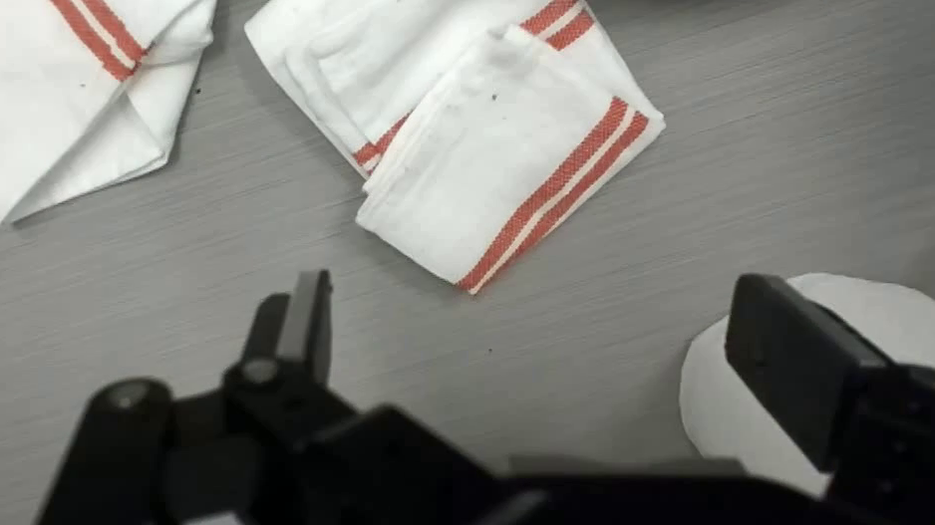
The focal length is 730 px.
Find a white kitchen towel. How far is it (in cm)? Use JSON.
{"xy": [523, 131], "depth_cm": 40.1}
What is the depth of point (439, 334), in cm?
46.1
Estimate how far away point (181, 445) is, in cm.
10.6
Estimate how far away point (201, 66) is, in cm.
39.8
